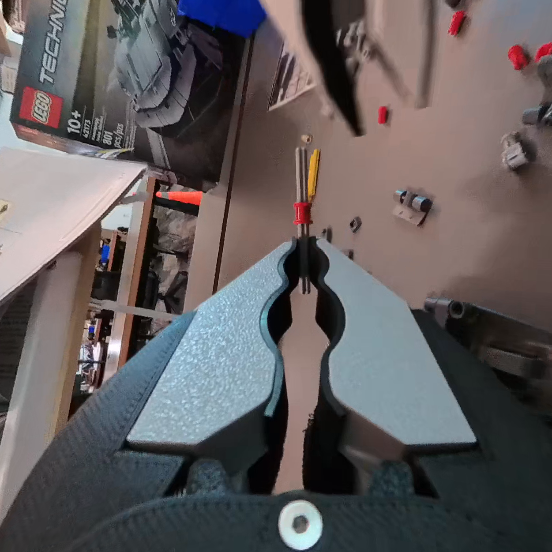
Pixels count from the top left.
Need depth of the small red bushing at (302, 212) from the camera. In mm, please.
133 mm
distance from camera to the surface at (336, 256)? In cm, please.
11.5 cm
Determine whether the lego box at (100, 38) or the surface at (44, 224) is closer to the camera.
The surface at (44, 224)
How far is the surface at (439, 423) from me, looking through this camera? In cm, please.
6.4 cm
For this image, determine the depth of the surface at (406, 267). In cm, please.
19.3 cm
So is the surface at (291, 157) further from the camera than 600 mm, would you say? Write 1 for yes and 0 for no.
0
